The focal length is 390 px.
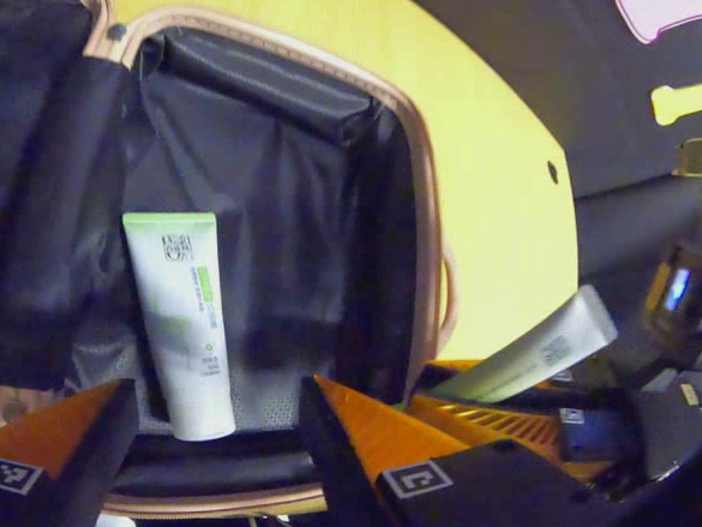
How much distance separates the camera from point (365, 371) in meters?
0.290

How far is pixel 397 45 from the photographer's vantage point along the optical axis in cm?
44.5

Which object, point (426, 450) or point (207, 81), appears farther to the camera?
point (207, 81)

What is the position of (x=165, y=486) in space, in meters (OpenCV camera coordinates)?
(-0.092, 0.158, 0.175)

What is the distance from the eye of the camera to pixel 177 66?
204 mm

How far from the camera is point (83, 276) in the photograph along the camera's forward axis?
154 millimetres

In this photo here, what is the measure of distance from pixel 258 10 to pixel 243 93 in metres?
0.169

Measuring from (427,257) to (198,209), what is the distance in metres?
0.164

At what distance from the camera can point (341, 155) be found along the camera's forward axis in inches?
12.28

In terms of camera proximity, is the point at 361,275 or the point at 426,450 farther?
the point at 361,275

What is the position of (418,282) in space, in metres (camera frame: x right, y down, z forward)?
(0.049, 0.016, 0.275)

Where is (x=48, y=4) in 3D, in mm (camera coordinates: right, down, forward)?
(-165, -176, 122)

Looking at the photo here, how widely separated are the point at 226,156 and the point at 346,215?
0.110 m

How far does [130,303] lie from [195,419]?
93 millimetres

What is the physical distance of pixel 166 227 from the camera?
0.200 meters

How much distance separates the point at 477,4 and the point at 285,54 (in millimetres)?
450

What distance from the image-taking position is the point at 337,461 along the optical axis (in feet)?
0.344

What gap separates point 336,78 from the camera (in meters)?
0.255

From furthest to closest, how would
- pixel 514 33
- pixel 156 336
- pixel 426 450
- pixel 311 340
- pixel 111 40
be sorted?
pixel 514 33, pixel 311 340, pixel 156 336, pixel 111 40, pixel 426 450

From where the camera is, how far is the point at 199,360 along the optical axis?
20.8 cm

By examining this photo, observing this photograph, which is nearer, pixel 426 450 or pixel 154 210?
pixel 426 450

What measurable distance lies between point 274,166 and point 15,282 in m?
0.201

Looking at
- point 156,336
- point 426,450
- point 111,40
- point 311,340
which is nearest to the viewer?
point 426,450
